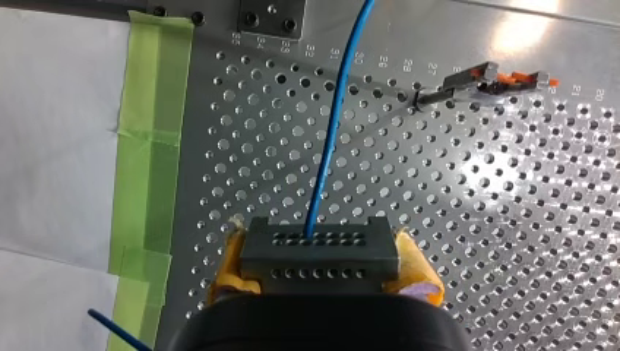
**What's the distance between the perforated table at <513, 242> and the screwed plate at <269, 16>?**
It comes to 27.6cm.

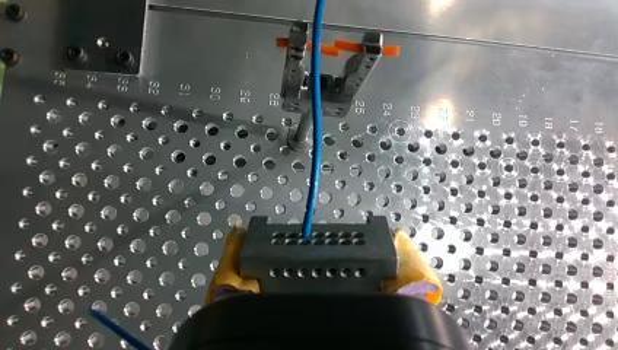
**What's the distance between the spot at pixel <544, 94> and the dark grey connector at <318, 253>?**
It comes to 28.1cm.

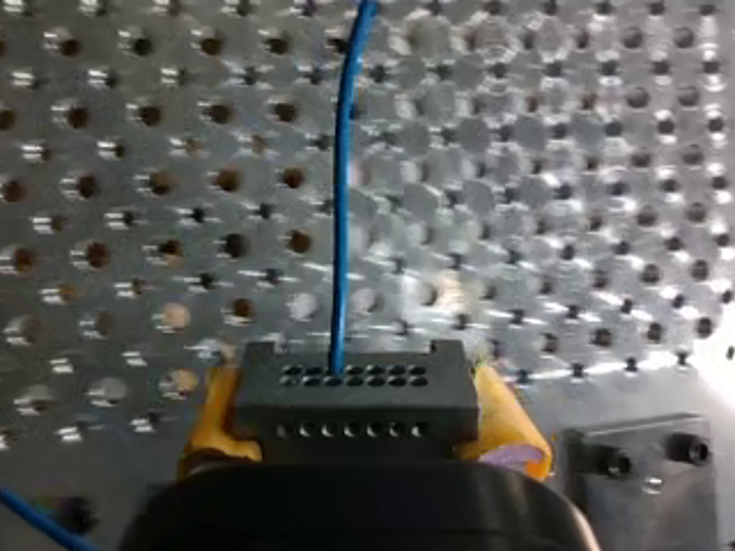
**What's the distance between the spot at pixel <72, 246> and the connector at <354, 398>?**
It comes to 11.9cm.

